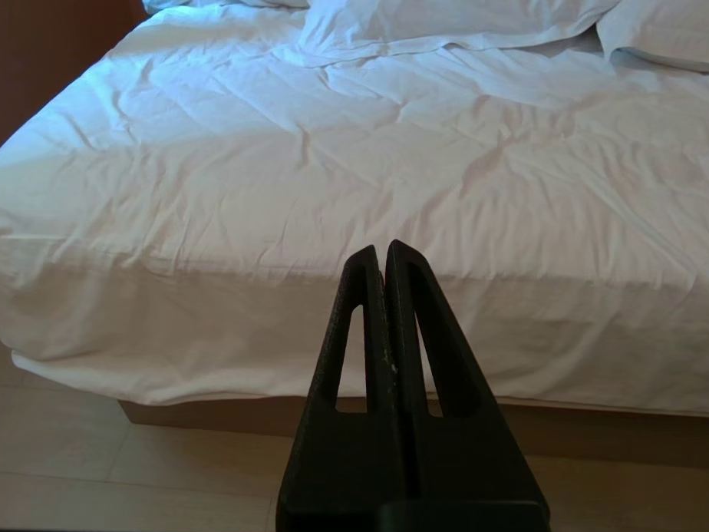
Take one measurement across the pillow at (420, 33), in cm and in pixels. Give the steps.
Physical size ≈ 60.5 cm
Edge pixels: (301, 33), (582, 33)
Size in the image = 582 - 301 = 281 px
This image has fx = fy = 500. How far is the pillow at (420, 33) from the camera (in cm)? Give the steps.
Distance = focal length * physical size / size in the image = 500 * 60.5 / 281 = 107.7 cm
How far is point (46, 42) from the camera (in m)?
2.028
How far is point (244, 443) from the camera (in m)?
1.100
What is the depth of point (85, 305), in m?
0.724
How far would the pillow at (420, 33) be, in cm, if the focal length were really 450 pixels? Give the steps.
Distance = focal length * physical size / size in the image = 450 * 60.5 / 281 = 96.9 cm
